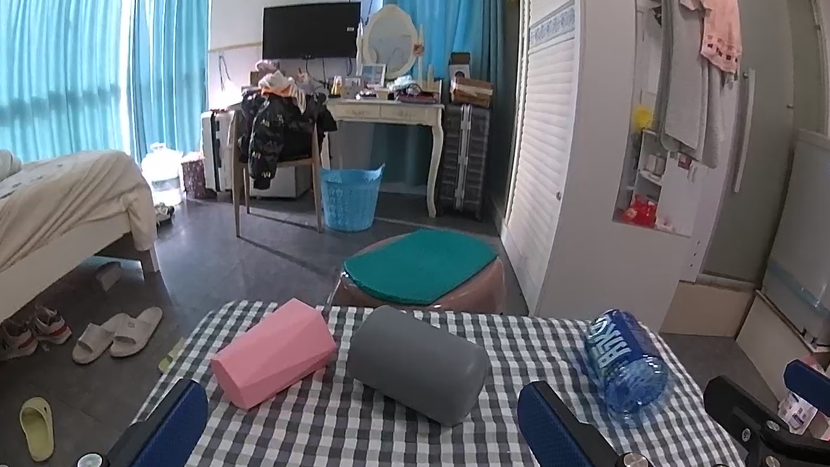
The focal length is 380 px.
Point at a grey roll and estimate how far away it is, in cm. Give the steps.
Location: (423, 366)
Edges: (354, 332), (479, 394)
Span in the image = sqrt((479 - 354)^2 + (394 - 332)^2) = 140 px
True span ≈ 11.2 cm
Depth = focal length * true span / span in the image = 380 * 11.2 / 140 = 30.4 cm
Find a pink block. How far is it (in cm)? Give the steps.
Location: (291, 342)
Edges: (255, 326), (291, 385)
Span in the image = sqrt((291 - 255)^2 + (385 - 326)^2) = 69 px
True span ≈ 5.8 cm
Depth = focal length * true span / span in the image = 380 * 5.8 / 69 = 31.9 cm
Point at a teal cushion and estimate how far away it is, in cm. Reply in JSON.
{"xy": [429, 262], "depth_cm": 65.9}
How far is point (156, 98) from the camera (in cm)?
280.1
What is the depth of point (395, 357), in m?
0.287
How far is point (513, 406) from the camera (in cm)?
30.3
